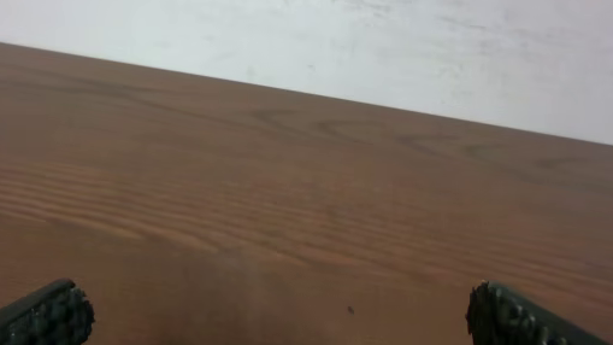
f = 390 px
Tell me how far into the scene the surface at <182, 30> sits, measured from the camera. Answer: 556 mm
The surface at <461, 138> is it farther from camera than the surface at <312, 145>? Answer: yes
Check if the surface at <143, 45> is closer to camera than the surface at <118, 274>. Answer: no
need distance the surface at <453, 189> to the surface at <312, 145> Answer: 169 mm
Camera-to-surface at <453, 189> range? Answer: 455 mm
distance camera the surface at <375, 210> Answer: 397 mm
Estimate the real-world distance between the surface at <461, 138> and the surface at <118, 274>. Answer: 480 mm
